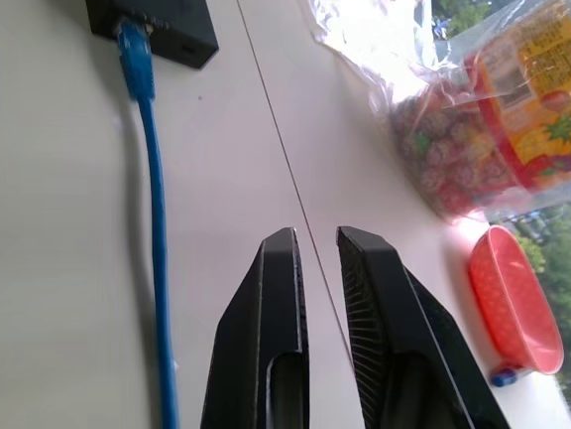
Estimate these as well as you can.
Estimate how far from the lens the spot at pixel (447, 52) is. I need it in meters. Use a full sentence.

The distance from the camera to the spot at pixel (447, 52) is 0.393 metres.

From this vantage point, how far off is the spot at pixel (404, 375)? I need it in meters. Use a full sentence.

The spot at pixel (404, 375) appears at a camera distance of 0.062 metres.

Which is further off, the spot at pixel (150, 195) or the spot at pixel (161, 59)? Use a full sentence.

Of the spot at pixel (150, 195) and the spot at pixel (161, 59), the one sitting further away is the spot at pixel (161, 59).

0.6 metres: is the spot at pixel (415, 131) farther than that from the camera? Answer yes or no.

no

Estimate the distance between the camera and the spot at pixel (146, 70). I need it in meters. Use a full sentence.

Along the camera's viewing axis, the spot at pixel (146, 70) is 0.162 metres out.

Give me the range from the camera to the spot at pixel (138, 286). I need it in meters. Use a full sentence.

In this image, the depth of the spot at pixel (138, 286) is roughly 0.129 metres.

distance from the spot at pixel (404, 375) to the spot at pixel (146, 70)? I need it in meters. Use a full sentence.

The straight-line distance between the spot at pixel (404, 375) and the spot at pixel (146, 70) is 0.152 metres.

